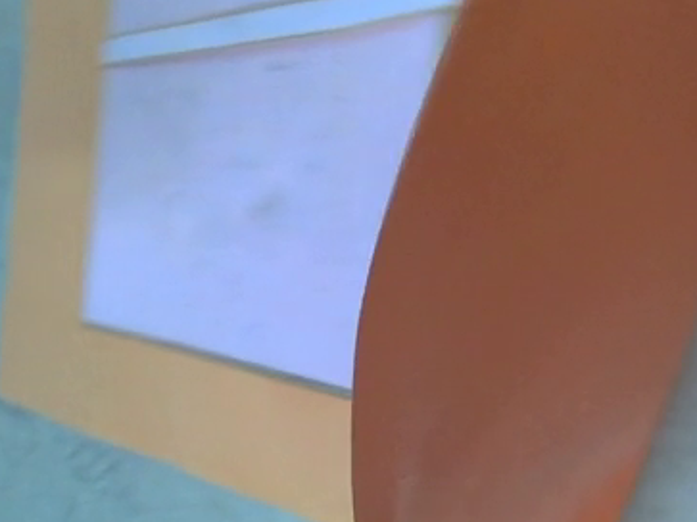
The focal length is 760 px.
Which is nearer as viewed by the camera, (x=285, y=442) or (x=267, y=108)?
(x=267, y=108)

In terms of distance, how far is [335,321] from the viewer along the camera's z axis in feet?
0.578

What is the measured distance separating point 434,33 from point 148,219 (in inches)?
4.55

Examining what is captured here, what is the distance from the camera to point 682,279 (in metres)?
0.177

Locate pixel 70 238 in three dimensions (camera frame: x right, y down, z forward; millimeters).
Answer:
(-151, -12, 419)

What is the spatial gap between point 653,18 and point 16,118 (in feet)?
1.409

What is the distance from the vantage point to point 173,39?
23.3 centimetres

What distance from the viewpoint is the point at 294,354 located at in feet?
0.607

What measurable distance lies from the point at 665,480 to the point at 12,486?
1.294 ft

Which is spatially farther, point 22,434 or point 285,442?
point 22,434

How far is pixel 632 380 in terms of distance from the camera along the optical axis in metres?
0.177

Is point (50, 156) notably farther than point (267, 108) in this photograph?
Yes

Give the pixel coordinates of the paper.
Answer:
(580, 227)

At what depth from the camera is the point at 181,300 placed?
0.221m

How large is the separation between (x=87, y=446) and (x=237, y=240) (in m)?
0.238

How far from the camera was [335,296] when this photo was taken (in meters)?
0.177

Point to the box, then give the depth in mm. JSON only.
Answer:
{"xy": [275, 167], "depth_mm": 197}

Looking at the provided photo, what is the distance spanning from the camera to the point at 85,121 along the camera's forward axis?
0.416 metres

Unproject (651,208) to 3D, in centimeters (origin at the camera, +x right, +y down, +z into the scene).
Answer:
(6.5, -1.1, 15.9)
